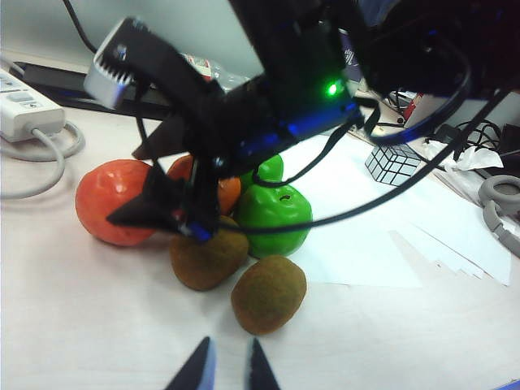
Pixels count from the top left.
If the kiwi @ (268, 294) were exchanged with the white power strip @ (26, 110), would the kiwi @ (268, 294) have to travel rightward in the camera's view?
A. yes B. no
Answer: B. no
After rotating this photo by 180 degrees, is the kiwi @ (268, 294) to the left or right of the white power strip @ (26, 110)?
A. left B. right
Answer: A. left
